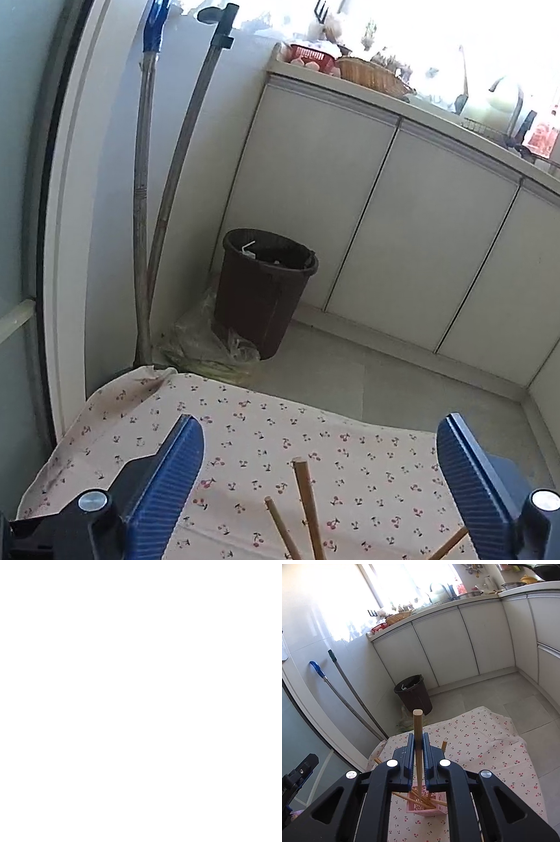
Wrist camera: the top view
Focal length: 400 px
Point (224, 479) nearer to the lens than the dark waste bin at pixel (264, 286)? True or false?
True.
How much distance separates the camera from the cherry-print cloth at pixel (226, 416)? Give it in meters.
0.521 m.
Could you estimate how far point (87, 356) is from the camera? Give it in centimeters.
63.2 cm.
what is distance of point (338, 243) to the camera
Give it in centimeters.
119.5 cm.
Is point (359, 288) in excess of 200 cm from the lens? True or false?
False.
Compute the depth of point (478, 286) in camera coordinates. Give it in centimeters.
114.0 cm.
